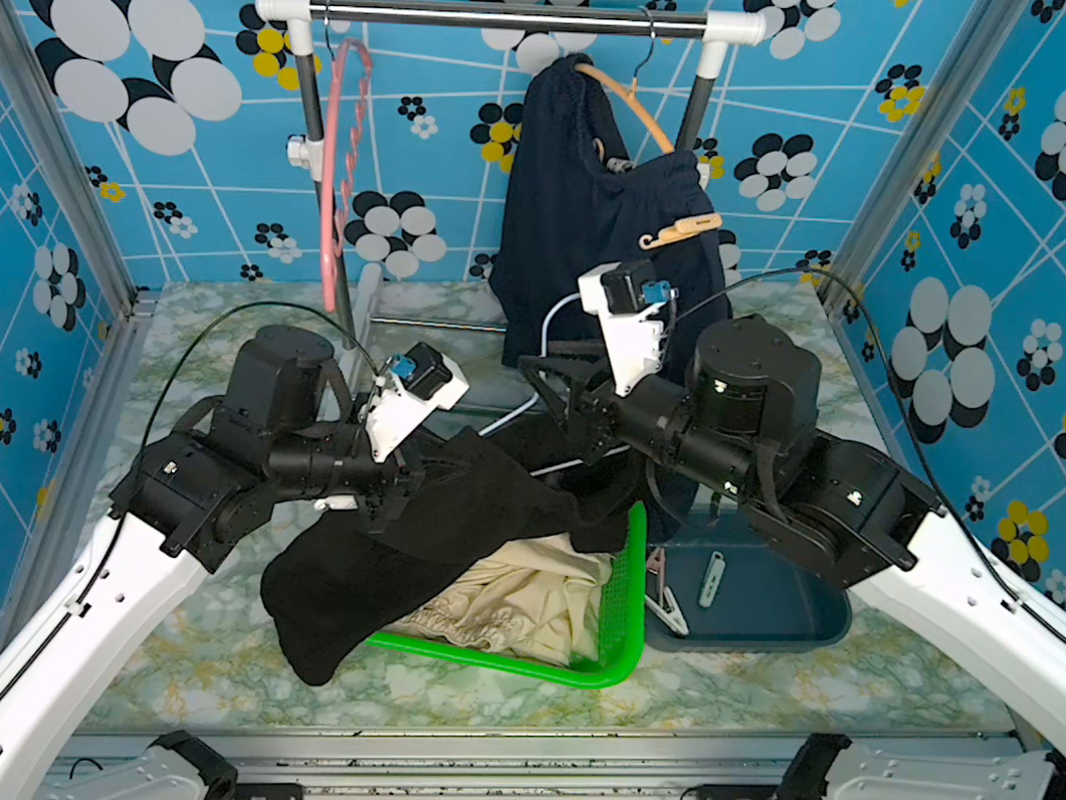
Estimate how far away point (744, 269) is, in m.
1.228
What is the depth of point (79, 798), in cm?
52.1
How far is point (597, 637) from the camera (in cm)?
86.3
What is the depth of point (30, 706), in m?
0.404
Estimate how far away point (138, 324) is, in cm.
122.2
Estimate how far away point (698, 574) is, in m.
0.915
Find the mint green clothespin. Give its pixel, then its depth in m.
(713, 580), 0.890 m
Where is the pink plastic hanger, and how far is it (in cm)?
(329, 257), 70.9 cm
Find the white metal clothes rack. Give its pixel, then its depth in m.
(356, 283), 1.191 m
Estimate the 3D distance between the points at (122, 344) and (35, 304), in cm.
19.9
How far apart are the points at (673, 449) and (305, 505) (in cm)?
28.5
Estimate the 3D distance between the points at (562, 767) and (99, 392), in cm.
85.0
